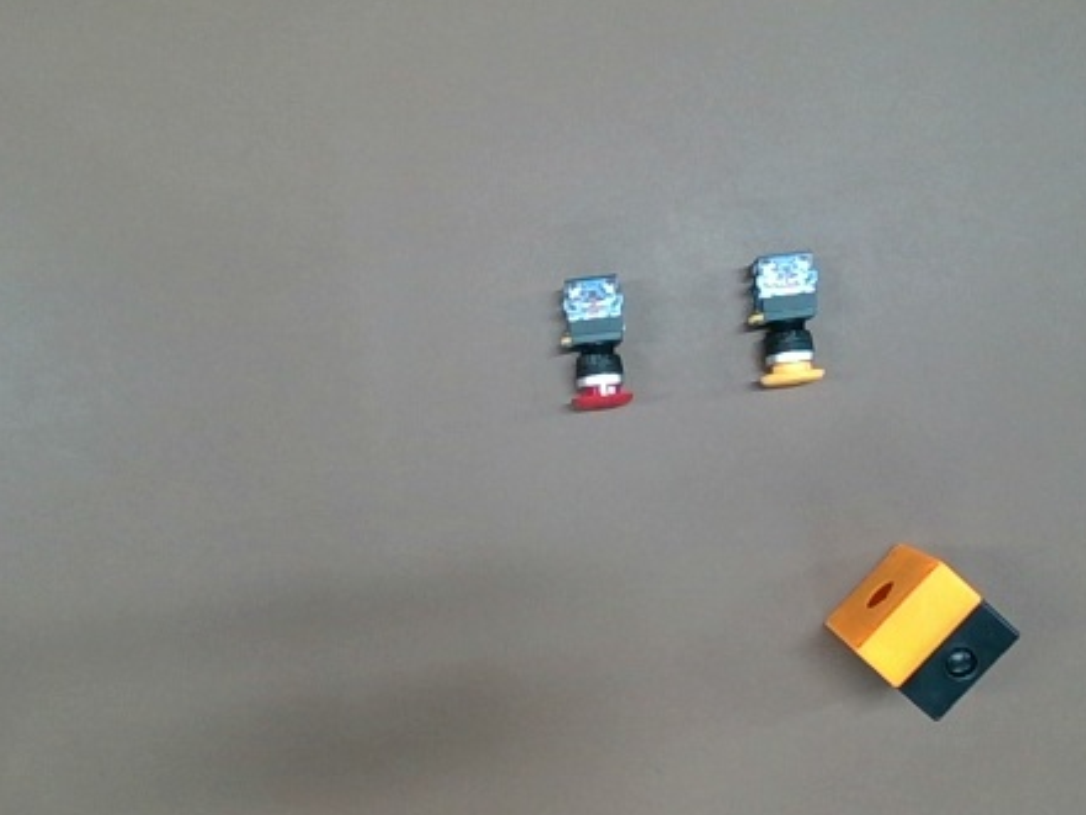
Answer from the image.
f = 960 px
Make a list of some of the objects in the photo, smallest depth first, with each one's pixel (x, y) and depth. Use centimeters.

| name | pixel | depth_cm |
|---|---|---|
| yellow push button switch | [912, 602] | 54.4 |
| orange and black block | [912, 619] | 54.4 |

